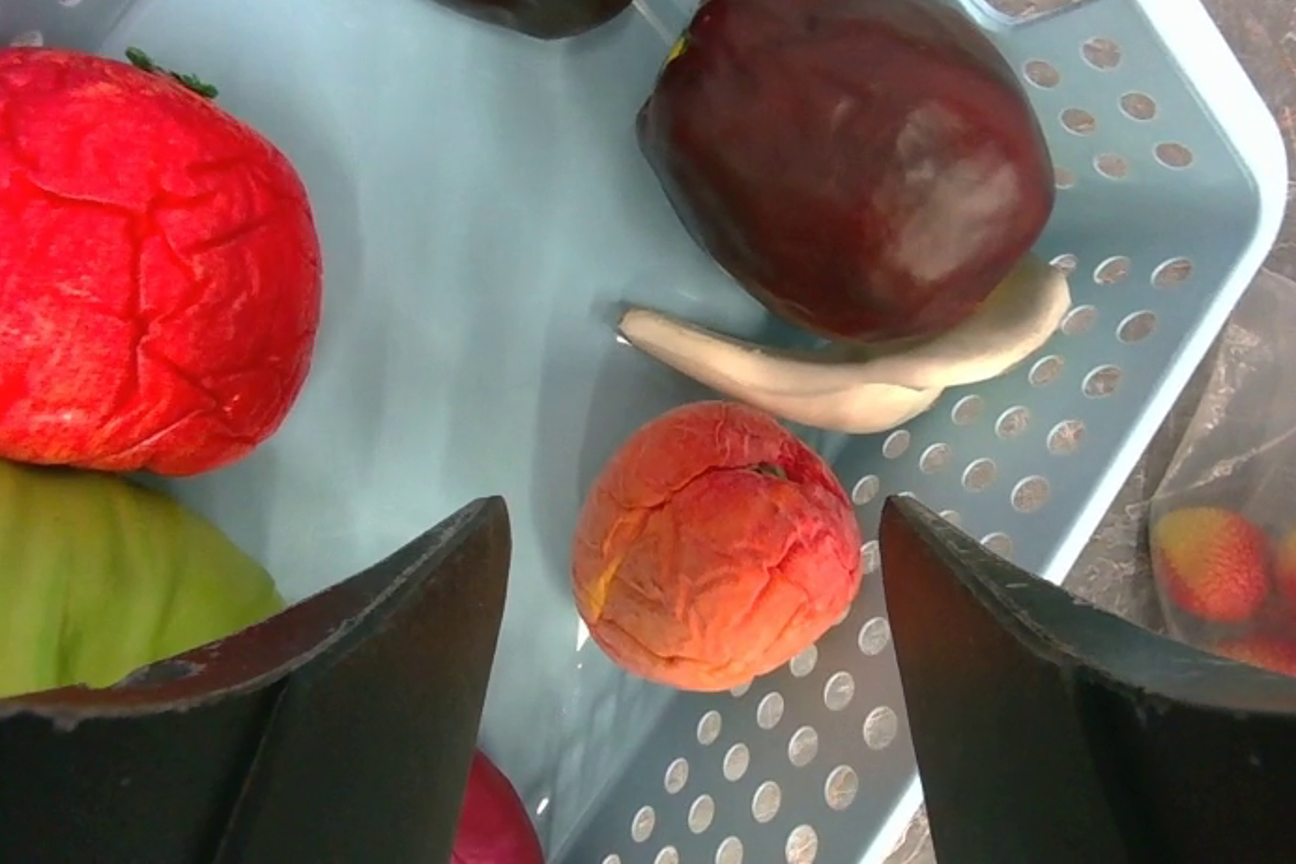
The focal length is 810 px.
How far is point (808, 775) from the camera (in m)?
0.175
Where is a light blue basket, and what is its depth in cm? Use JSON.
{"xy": [446, 124], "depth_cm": 18.0}
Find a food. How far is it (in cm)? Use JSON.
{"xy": [111, 273], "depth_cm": 10.9}
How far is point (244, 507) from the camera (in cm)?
17.8
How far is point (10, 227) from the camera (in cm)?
10.4
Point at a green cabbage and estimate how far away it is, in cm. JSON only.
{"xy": [72, 578], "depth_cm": 11.3}
